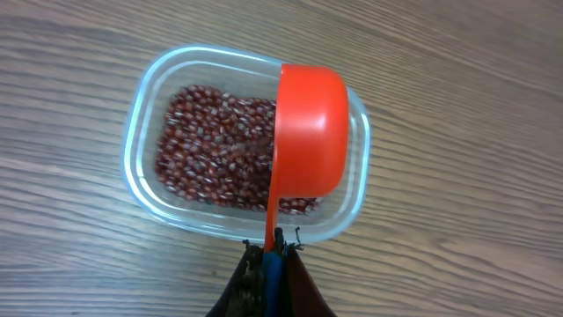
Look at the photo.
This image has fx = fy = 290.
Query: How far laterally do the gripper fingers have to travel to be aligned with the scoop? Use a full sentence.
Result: The side offset from the fingertips to the scoop works out to 1.2 cm right.
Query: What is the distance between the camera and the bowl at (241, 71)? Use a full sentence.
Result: Along the camera's viewing axis, the bowl is 19.6 cm out.
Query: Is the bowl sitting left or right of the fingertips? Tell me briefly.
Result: Measured against the claw, the bowl lies left.
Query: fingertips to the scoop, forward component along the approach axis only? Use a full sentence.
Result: The forward distance from the fingertips along the tool axis to the scoop is 3.6 cm.
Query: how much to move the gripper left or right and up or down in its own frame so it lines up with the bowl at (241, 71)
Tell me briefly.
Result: Move the gripper 2.7 cm left and 4.3 cm up.
